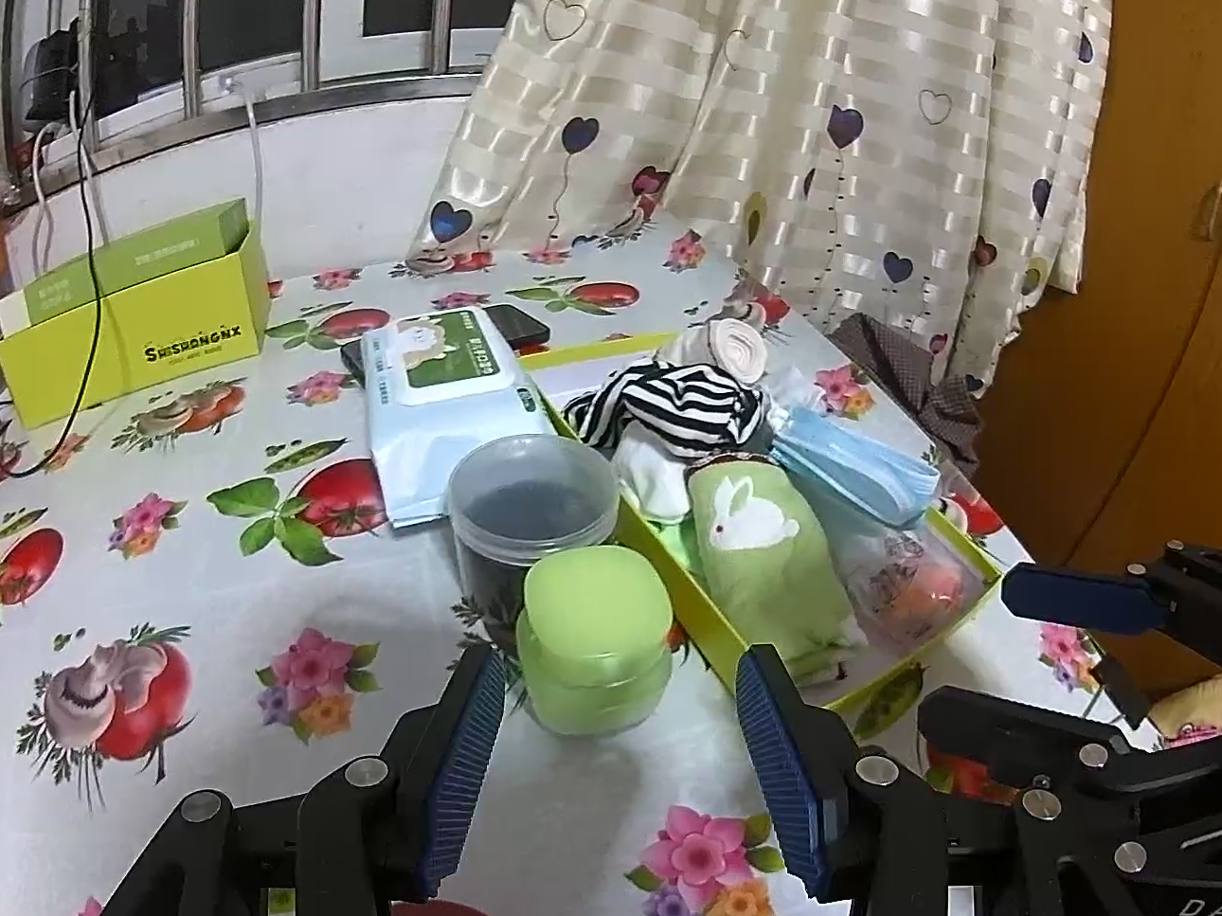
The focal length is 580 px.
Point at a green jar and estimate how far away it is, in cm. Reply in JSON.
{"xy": [595, 620], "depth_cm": 18.6}
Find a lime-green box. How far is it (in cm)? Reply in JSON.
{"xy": [200, 317], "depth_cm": 37.8}
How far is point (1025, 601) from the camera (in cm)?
15.7
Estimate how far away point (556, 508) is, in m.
0.230
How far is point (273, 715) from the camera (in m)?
0.203
